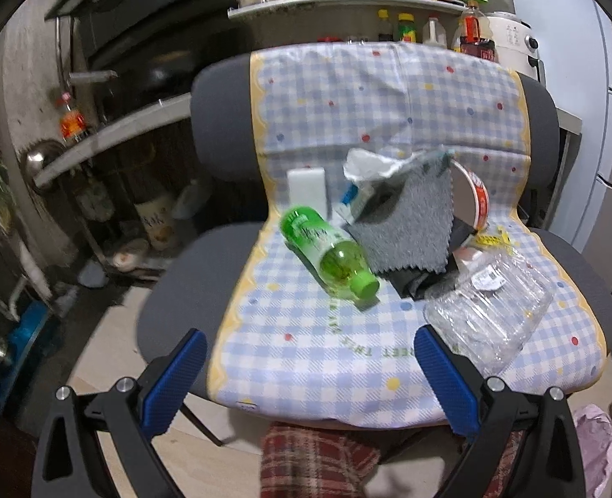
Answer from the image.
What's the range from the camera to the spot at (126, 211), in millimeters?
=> It's about 1221 millimeters away.
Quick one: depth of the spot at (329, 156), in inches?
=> 18.6 inches, roughly.
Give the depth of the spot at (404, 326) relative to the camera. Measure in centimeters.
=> The depth is 27.7 centimeters.
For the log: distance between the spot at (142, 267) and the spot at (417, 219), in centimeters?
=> Just about 119.1 centimeters.
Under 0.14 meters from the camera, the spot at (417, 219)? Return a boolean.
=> False
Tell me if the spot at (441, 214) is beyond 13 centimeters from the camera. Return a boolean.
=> True
